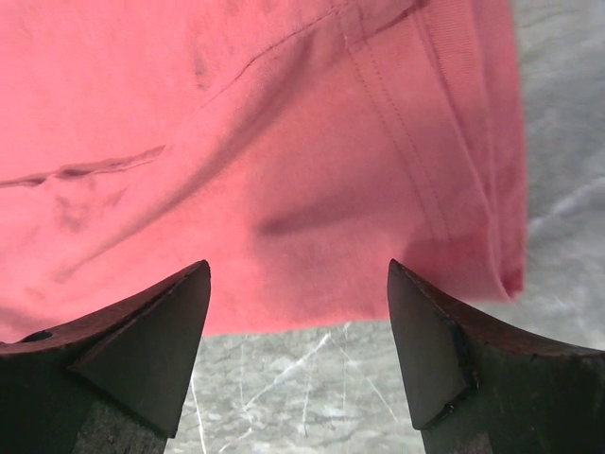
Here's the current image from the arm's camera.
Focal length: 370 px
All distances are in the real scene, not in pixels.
distance from point x=427, y=32 to point x=490, y=145 is roughly 1.8 inches
From the lens, point x=560, y=308 is about 6.1 inches away.
The camera sees point x=35, y=329 at a depth of 10.0 inches.
Between point x=361, y=408 and point x=462, y=136, the nearer to the camera turns out to be point x=462, y=136.
The estimated distance from point x=560, y=308 to point x=454, y=128 is 3.6 inches.
From the viewpoint of this photo, point x=427, y=32 is 4.9 inches away.
Seen from the camera, point x=454, y=128 lies at a depth of 5.3 inches.
